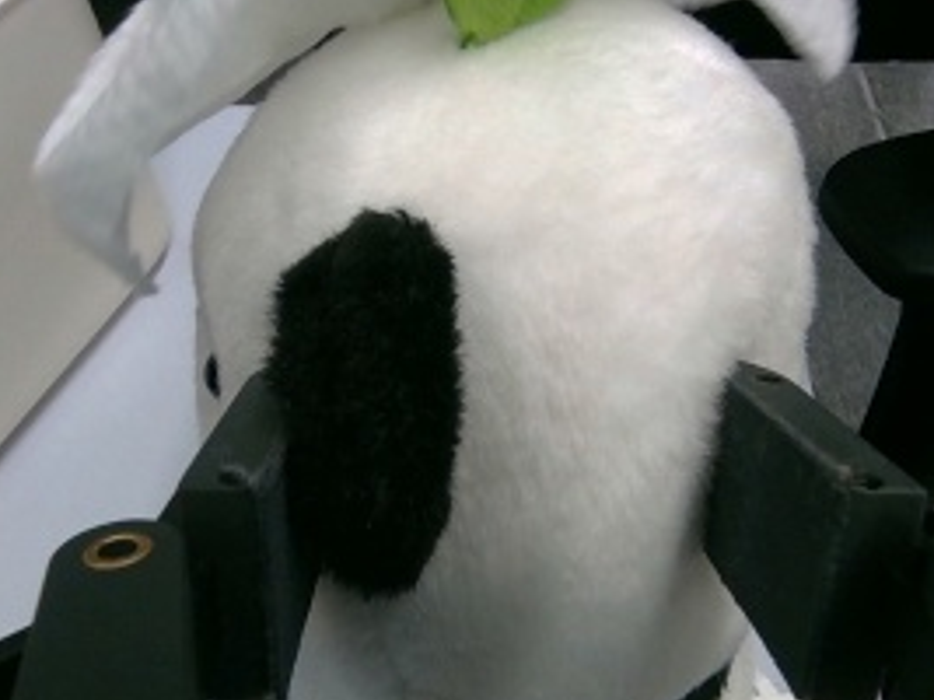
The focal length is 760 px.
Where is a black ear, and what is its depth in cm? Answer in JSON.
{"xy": [365, 351], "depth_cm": 8.2}
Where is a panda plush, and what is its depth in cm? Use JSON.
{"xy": [501, 246], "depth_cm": 8.5}
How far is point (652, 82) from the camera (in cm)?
9.1
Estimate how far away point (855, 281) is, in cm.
122.4
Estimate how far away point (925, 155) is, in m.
0.352
